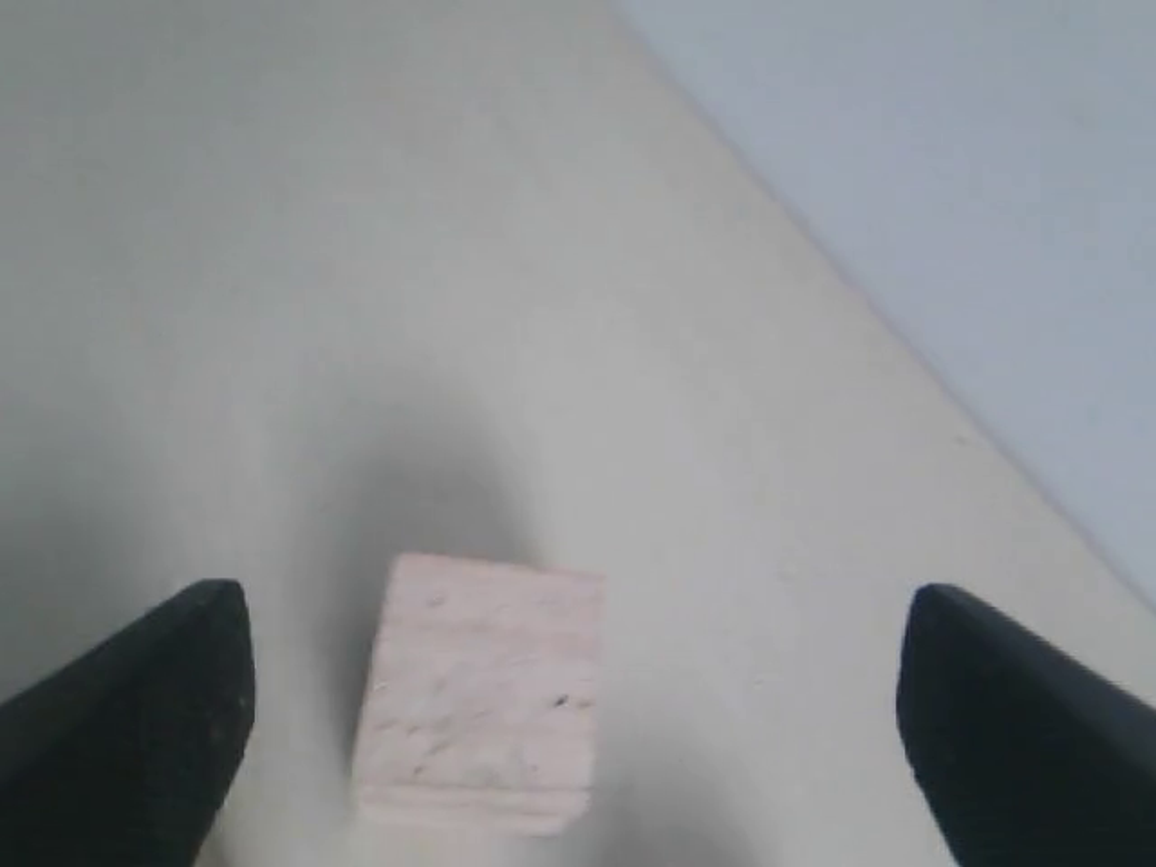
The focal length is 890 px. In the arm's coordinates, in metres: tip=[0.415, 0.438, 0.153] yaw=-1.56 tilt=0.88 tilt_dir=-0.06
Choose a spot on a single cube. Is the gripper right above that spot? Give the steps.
Single cube: at (479, 714)
Spot straight below the gripper: (518, 764)
Error right in the image ≈ -0.011 m
Error up in the image ≈ 0.011 m
Image right, in the arm's axes = (cos(yaw), sin(yaw)) = (cos(-1.56), sin(-1.56)) = (0.011, -1.000)
Image up, in the arm's axes = (-sin(yaw), cos(yaw)) = (1.000, 0.011)
Move = error right * image right + error up * image up = -0.011 * (0.011, -1.000) + 0.011 * (1.000, 0.011) = (0.011, 0.011) m
Target = tip + move = (0.415, 0.438) + (0.011, 0.011) = (0.426, 0.449) m
Length of the move = sqrt(0.011^2 + 0.011^2) = 0.016 m
Lined up (within 0.02 m)? 0.016 < 0.02, so yes
